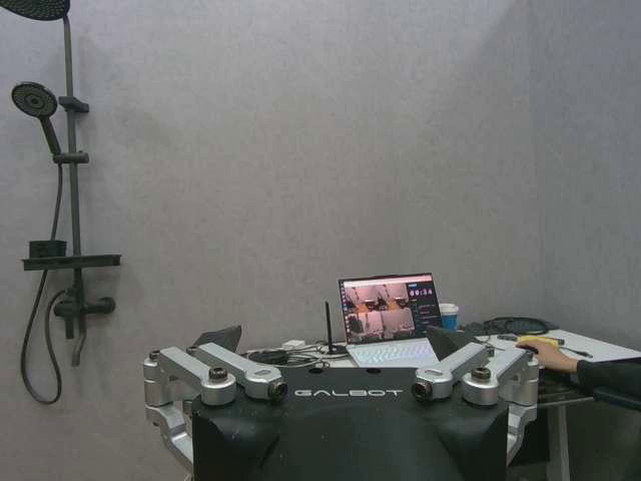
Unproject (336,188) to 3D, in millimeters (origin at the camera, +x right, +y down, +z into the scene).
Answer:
(81, -214, 1560)

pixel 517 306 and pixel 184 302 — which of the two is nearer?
pixel 184 302

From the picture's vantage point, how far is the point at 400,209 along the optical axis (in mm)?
1596

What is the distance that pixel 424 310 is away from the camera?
4.531 ft

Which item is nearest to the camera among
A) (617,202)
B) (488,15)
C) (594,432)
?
(617,202)

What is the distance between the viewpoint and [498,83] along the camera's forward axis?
65.62 inches

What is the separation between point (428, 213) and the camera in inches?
63.48

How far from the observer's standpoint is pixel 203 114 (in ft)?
4.90

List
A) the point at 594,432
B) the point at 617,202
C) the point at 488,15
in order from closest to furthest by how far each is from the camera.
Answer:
1. the point at 617,202
2. the point at 594,432
3. the point at 488,15

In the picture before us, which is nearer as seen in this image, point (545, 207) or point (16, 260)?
point (16, 260)

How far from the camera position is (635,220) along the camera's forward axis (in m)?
1.24

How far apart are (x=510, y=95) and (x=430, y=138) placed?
0.42 m

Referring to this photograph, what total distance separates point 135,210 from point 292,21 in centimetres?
96.0

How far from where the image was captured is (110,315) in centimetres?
143.4

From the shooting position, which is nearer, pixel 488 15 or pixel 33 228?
pixel 33 228

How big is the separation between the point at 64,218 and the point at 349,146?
1.10m

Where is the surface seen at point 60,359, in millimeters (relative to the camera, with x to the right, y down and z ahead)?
(-919, 420, 1402)

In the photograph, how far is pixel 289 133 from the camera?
153.9 cm

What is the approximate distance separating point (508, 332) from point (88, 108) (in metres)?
1.76

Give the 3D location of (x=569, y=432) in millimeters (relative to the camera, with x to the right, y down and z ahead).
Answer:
(1001, 748, 1532)

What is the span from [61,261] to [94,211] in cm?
22.7

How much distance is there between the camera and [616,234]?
4.294 feet
